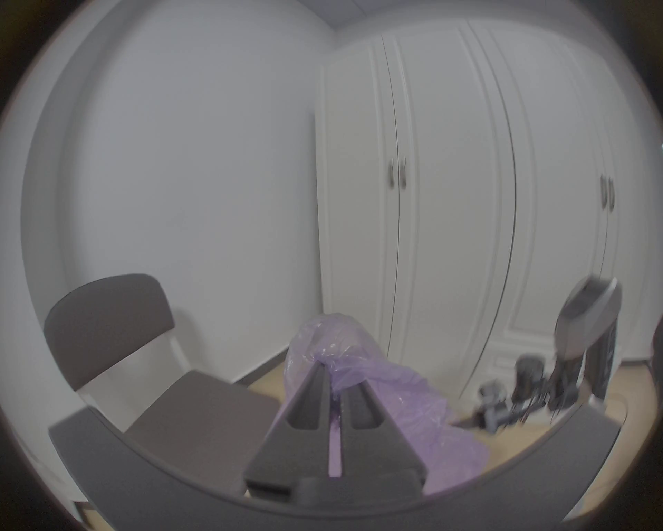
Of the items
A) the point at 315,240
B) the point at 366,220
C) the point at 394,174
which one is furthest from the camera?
the point at 315,240

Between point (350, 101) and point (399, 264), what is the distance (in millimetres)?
742

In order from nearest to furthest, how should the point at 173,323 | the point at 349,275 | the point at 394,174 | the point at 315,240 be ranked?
the point at 173,323 < the point at 394,174 < the point at 349,275 < the point at 315,240

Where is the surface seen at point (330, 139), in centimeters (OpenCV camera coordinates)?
(-0.6, -58.2, 72.2)

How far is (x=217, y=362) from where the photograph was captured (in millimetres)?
710

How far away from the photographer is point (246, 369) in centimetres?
84.4

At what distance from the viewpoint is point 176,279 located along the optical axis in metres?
0.562

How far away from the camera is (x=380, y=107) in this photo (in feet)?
1.826

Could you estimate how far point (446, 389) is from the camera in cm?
65.0

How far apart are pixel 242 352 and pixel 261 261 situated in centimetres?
48.8

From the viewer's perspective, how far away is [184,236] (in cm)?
57.3

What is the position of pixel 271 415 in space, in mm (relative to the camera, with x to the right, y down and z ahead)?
(-152, 375, 358)

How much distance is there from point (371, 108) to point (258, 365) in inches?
54.47

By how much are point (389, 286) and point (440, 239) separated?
27.2 centimetres

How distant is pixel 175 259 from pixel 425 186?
96.0 cm

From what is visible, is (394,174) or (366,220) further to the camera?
(366,220)

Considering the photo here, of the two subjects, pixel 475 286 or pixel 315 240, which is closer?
pixel 475 286

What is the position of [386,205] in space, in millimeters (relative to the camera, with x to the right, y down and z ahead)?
(208, -231, 654)

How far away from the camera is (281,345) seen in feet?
3.401

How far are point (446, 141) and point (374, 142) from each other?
0.274 metres

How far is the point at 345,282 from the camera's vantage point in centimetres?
85.8

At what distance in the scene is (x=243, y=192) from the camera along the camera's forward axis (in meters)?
0.752

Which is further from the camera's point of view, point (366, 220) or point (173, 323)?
point (366, 220)
